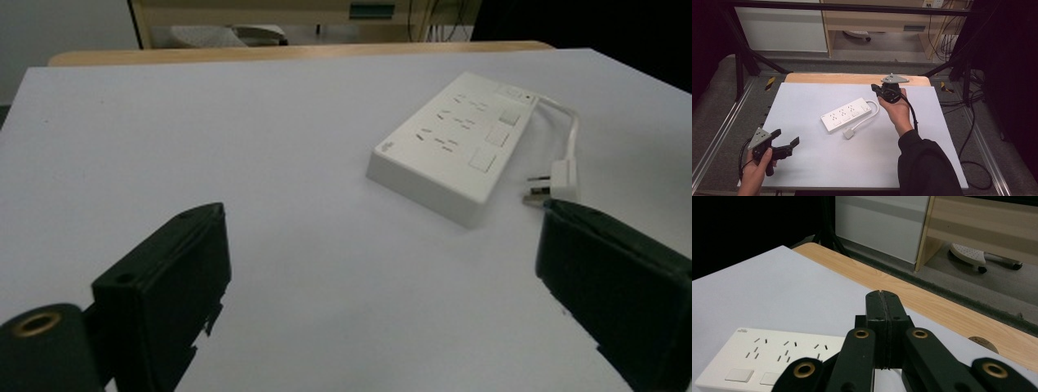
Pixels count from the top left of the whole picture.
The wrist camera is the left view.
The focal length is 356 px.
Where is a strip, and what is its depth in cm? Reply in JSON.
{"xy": [452, 145], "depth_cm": 27.2}
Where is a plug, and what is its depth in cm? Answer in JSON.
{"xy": [554, 180], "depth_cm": 24.7}
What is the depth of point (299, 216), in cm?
22.9
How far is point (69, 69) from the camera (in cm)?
33.0
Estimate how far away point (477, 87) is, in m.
0.36
